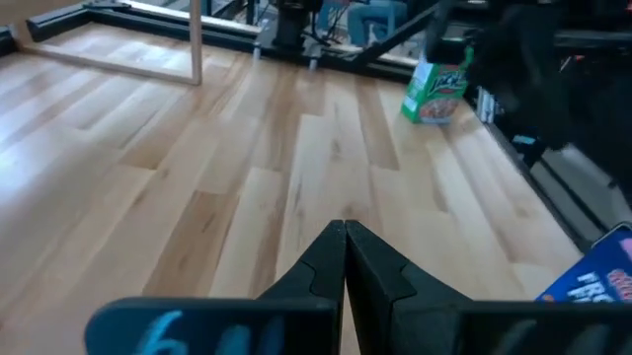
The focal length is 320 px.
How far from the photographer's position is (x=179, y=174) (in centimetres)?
31.2

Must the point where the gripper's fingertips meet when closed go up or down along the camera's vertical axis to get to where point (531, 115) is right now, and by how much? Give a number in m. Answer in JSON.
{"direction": "up", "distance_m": 0.056}

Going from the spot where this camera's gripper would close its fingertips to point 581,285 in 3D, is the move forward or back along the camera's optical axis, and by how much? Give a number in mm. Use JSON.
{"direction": "forward", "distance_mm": 58}

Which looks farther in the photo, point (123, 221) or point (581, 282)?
point (123, 221)

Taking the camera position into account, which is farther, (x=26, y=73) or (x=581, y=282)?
(x=26, y=73)

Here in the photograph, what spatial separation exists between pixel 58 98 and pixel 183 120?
5.74 inches

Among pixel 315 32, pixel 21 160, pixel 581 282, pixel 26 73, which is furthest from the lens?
pixel 315 32

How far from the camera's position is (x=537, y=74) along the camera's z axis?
6.81 inches

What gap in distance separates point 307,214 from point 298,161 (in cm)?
8.4

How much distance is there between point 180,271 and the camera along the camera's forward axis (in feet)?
0.757

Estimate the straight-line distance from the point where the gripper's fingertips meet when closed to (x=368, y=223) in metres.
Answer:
0.202

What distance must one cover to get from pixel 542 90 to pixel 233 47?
54.8 centimetres

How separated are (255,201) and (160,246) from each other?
0.090 metres

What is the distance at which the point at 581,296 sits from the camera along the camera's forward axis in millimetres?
165

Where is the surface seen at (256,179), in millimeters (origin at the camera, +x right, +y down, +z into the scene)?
(-63, 0, 327)

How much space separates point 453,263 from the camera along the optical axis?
285 mm

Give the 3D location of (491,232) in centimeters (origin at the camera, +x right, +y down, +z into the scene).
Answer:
(17.9, 5.4, 33.0)

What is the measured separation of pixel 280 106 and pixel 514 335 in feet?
1.460

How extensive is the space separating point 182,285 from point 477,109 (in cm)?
56.0

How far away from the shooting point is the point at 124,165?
1.008 ft

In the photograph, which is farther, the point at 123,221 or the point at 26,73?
the point at 26,73

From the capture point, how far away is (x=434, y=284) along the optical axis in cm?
6.4

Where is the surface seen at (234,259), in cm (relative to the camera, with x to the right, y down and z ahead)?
(-6.5, 6.2, 24.8)

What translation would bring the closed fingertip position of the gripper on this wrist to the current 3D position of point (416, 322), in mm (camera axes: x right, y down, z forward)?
(5, 3, -60)

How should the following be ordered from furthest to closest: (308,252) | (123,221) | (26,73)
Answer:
1. (26,73)
2. (123,221)
3. (308,252)

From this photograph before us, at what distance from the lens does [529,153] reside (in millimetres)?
681

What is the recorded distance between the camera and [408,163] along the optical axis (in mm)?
404
